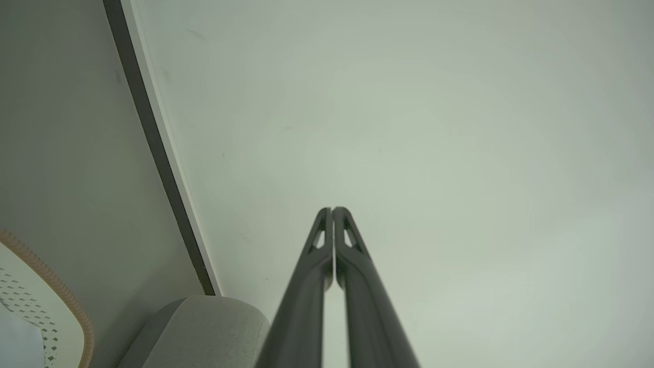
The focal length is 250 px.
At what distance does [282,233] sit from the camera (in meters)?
0.79

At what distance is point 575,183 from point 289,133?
79.8 centimetres

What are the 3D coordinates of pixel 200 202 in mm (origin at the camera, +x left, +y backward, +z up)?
(382, -744, -22)

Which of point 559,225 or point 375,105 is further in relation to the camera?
point 559,225

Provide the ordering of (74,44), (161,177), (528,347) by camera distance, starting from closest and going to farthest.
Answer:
(74,44), (161,177), (528,347)

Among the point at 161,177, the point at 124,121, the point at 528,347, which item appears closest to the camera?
the point at 124,121

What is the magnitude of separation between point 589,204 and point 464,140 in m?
0.46

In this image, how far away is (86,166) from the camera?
1.590ft

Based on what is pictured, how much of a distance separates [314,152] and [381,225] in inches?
12.18

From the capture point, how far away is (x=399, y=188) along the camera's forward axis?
27.54 inches

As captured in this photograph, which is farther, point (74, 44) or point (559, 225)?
point (559, 225)

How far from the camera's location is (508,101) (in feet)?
1.88

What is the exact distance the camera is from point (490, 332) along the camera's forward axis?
1028 mm

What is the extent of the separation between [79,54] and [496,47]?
855mm

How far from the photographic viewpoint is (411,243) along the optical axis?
79.9 centimetres

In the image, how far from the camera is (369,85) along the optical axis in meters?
0.57

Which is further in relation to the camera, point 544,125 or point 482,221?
point 482,221

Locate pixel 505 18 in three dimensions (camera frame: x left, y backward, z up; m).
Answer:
(-0.370, -0.492, 0.366)

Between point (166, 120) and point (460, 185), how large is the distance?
800 mm

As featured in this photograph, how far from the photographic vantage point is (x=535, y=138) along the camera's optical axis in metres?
0.61

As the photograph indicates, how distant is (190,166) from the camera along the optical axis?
2.246 ft

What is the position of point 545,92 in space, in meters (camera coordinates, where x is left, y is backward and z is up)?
(-0.510, -0.558, 0.239)

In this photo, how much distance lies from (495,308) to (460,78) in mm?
884
